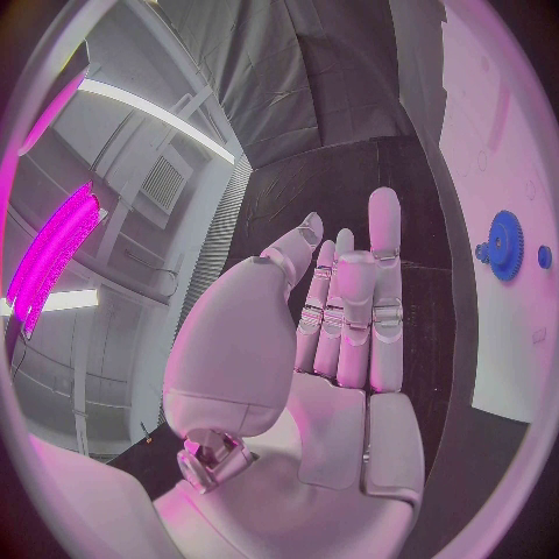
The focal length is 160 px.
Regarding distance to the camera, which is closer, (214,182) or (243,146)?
(243,146)

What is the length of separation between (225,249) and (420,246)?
3.951 ft

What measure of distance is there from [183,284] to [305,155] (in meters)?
1.381

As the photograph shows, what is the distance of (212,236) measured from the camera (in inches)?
48.91

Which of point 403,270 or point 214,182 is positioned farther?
point 214,182

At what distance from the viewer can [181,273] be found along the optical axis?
4.513 ft

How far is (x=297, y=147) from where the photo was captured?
1024 mm

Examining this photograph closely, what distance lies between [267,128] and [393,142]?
0.885 meters

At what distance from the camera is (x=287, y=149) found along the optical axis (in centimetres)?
105.9

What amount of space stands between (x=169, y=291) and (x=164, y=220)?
0.657 meters

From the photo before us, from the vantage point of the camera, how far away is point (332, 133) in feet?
2.884

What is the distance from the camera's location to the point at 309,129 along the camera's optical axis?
90.3 centimetres

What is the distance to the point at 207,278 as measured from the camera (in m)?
1.118

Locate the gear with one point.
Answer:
[503, 243]

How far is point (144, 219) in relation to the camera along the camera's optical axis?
1.263m

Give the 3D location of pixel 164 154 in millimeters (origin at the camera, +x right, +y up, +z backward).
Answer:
(-1289, 1116, -1245)

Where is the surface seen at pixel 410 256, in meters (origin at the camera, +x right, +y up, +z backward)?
(0.602, 0.088, -0.587)

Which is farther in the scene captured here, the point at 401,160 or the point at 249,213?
the point at 249,213
